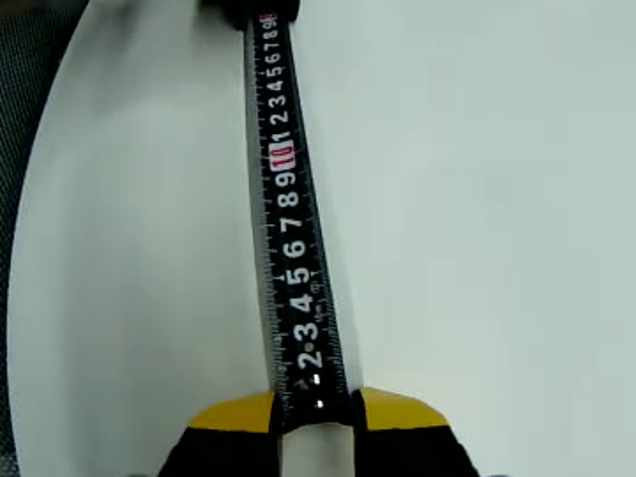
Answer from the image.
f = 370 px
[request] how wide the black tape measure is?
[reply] 2.3 centimetres
